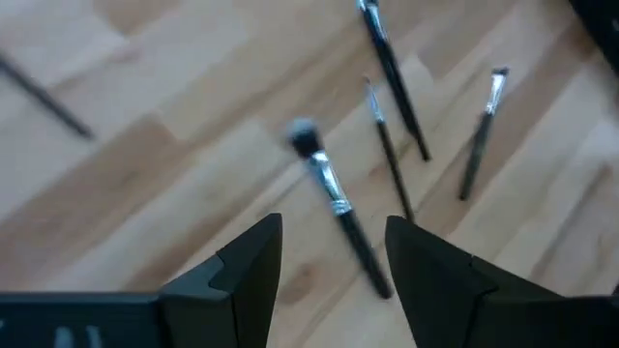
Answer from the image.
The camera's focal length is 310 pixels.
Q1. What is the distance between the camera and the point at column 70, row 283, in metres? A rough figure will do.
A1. From the viewpoint of this photo, the point at column 70, row 283 is 0.18 meters away.

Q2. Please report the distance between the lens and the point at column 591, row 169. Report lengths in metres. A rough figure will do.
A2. In camera coordinates, the point at column 591, row 169 has a depth of 0.32 meters.

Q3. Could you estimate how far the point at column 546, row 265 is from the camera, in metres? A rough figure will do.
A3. The camera sees the point at column 546, row 265 at a depth of 0.29 meters.

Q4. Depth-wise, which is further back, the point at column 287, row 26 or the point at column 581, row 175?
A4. As for the point at column 287, row 26 and the point at column 581, row 175, the farther away is the point at column 581, row 175.

